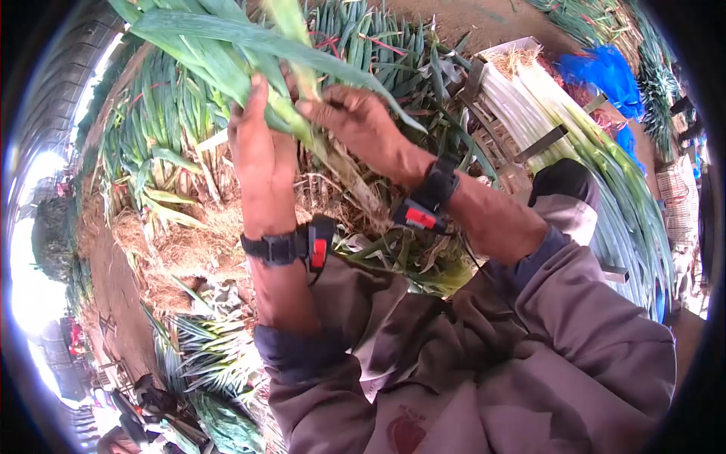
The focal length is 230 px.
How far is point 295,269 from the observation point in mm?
268

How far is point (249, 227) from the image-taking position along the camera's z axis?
9.12 inches

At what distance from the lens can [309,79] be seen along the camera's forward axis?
0.699 feet

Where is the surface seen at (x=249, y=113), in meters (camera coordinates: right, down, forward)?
(-0.116, -0.116, 0.198)

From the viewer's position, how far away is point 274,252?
0.236m

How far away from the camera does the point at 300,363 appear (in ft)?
0.788

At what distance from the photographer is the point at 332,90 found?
242mm

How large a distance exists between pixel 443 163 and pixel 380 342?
1.038ft

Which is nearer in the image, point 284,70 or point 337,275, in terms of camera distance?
point 284,70

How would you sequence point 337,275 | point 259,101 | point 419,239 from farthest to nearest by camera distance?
point 419,239
point 337,275
point 259,101

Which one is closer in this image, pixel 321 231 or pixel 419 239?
pixel 321 231

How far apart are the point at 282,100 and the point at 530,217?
0.332 m

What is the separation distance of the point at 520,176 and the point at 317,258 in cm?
63.1

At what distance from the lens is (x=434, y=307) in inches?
16.81

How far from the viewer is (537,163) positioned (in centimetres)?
49.8

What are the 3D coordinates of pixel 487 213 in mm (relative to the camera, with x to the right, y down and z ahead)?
(146, -14, 244)

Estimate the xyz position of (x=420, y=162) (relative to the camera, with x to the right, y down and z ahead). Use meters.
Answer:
(0.063, -0.070, 0.243)

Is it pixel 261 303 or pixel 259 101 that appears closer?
pixel 259 101

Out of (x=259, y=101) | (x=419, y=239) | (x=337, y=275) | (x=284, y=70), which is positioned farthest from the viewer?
(x=419, y=239)

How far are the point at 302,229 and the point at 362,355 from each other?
249mm

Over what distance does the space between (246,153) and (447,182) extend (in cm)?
21.4

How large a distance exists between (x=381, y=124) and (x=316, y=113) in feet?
0.256

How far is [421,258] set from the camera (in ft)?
2.179
